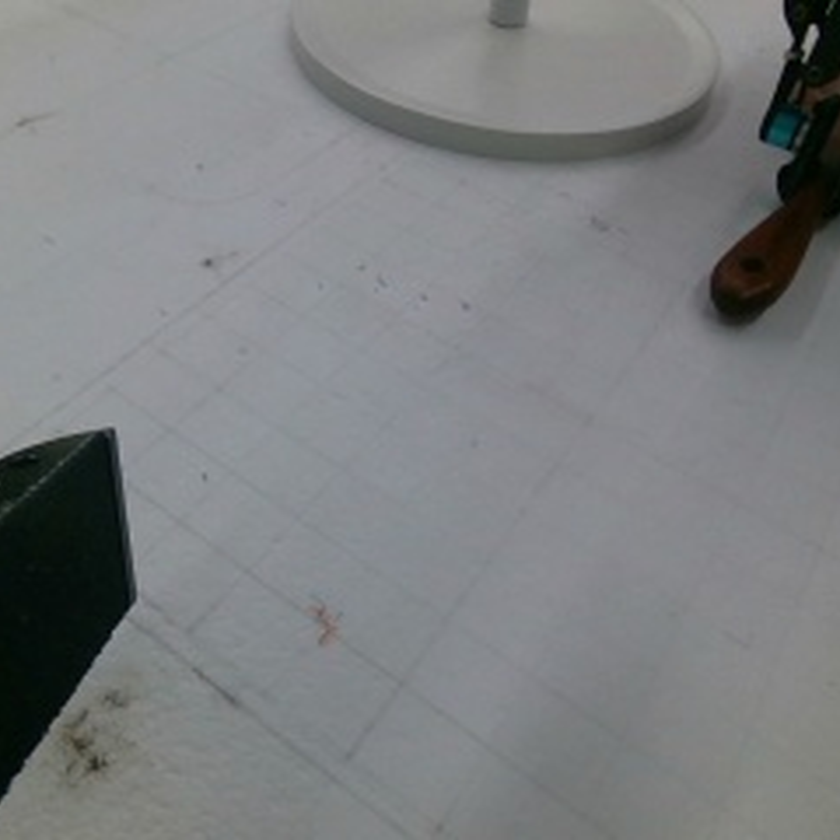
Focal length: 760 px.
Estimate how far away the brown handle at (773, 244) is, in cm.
28.5
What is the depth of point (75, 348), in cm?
23.3
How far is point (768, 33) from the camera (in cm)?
42.5
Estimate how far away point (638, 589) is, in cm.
19.6
